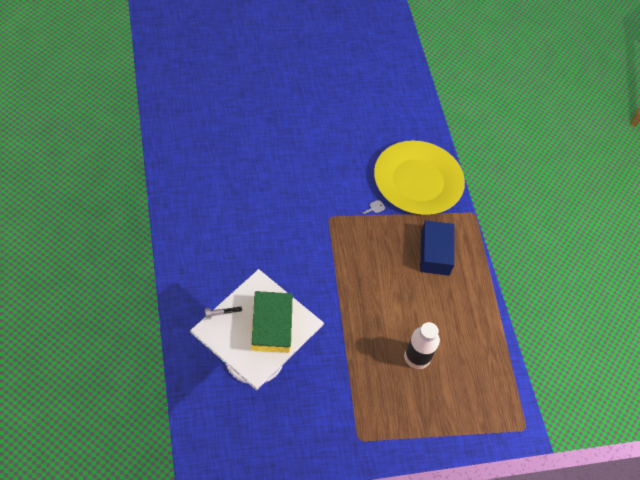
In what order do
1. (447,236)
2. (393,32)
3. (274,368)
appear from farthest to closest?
(393,32), (447,236), (274,368)

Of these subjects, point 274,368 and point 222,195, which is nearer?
point 274,368

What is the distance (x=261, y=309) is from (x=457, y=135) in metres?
1.73

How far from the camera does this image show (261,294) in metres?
1.51

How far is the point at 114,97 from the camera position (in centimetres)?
299.0

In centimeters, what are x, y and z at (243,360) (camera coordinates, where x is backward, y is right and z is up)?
(-146.7, -12.4, -19.5)

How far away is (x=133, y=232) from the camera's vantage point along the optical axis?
8.915ft

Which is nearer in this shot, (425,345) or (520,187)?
(425,345)

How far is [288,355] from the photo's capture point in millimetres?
1480

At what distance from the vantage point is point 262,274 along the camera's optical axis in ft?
5.11

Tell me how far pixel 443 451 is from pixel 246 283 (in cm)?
44.1

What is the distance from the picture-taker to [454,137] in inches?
120.32

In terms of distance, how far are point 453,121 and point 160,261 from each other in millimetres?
1656

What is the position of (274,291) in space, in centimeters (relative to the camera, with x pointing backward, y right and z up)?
(-154.2, -7.7, -8.7)

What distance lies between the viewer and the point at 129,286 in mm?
2617

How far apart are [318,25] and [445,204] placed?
1.804 feet

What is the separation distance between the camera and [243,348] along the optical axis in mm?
1478
